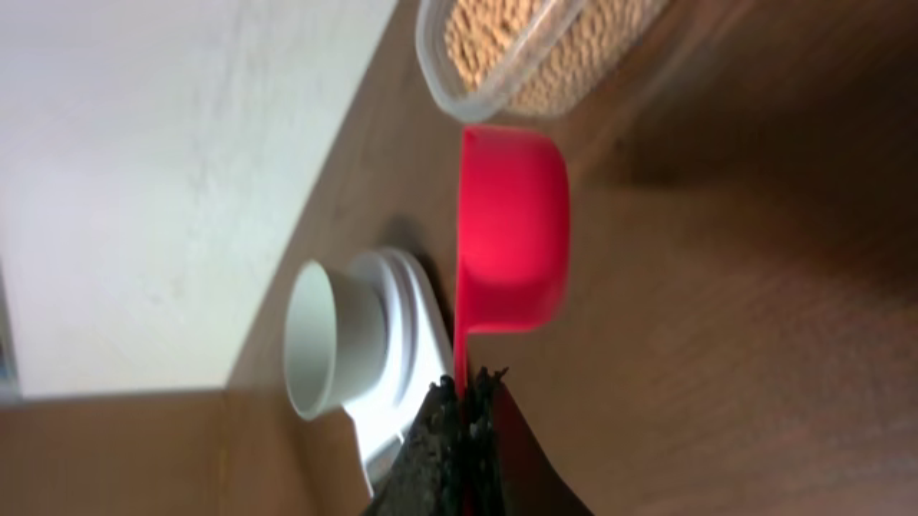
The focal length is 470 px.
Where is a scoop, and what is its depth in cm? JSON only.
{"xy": [514, 199], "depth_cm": 10.0}
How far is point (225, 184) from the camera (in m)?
0.624
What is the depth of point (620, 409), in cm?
23.0
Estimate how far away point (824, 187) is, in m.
0.170
